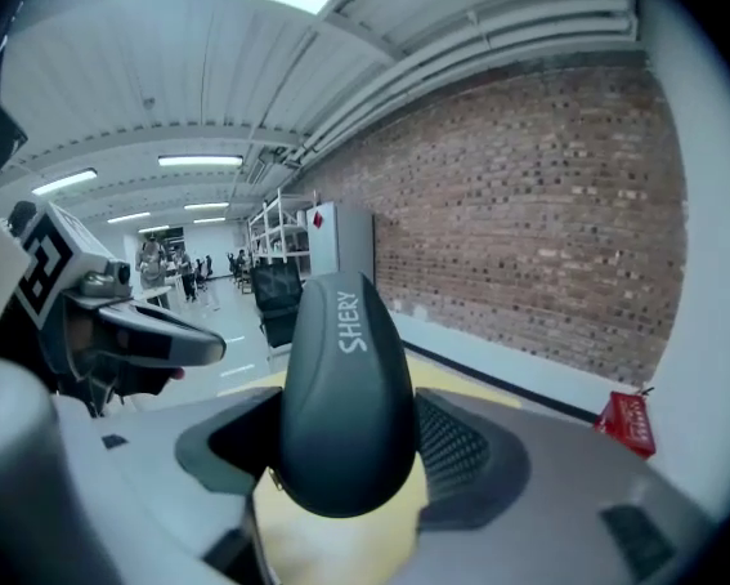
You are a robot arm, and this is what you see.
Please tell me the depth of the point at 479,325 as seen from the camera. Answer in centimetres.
Maybe 150.3 cm.

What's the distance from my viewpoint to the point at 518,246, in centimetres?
118.2 cm.

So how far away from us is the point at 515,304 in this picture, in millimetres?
Close to 1264 mm.

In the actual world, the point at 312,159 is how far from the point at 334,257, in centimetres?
That's roughly 193.9 cm.

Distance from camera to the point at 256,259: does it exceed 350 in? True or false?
False.

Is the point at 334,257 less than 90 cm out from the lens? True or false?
False.

